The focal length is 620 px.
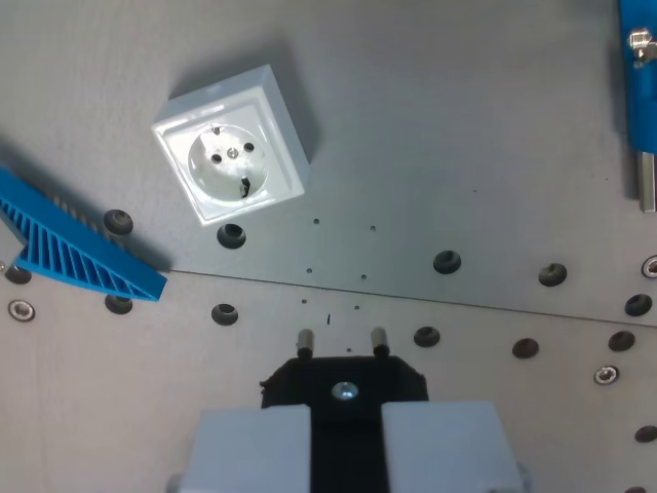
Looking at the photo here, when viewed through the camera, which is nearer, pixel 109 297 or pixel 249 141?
pixel 249 141

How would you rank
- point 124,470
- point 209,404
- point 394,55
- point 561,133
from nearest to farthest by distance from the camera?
point 394,55 → point 561,133 → point 209,404 → point 124,470

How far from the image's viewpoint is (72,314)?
426mm

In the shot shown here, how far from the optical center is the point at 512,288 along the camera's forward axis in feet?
1.370

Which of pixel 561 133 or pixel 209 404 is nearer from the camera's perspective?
pixel 561 133

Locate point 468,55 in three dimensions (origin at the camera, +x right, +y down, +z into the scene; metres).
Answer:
(0.075, -0.107, 0.342)

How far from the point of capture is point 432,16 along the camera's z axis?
0.333 meters

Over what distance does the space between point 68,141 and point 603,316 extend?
363 millimetres

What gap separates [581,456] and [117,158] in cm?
40.7

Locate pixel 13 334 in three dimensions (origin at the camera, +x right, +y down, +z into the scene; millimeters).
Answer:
(-220, 57, 433)

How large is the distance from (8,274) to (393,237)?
0.831 feet

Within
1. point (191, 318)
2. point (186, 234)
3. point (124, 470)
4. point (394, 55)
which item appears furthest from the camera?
point (124, 470)

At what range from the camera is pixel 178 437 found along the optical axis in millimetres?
479

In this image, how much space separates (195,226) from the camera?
0.393 meters

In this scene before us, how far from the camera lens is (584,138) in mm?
366

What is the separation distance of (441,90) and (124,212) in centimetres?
20.6

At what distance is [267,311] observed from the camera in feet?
1.396

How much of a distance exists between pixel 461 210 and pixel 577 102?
89 mm

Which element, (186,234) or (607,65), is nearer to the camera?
(607,65)

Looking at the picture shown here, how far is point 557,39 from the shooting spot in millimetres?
339

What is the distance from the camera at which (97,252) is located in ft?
1.218

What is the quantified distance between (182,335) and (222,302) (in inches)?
1.59

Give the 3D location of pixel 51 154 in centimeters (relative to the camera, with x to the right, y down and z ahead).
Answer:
(-16.6, -5.8, 37.0)
